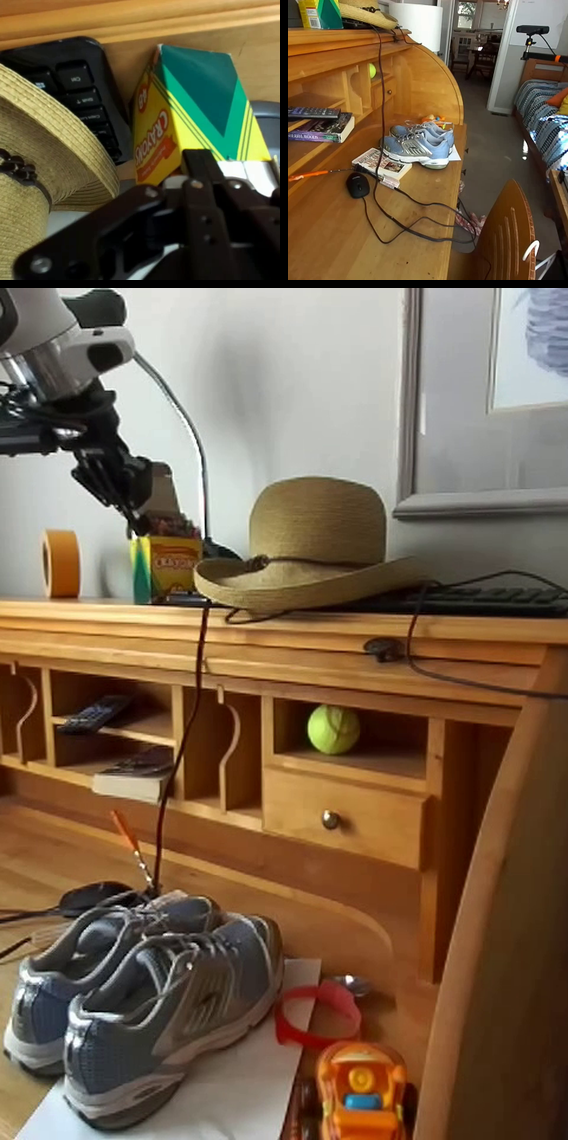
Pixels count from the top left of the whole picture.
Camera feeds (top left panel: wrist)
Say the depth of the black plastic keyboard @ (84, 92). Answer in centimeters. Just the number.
21.9
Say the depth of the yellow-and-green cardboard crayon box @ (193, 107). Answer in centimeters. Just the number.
18.9
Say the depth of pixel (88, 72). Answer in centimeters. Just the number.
20.7
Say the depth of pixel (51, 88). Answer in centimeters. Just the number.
21.4
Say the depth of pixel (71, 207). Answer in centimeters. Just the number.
39.9
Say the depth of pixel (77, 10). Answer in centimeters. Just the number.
20.8
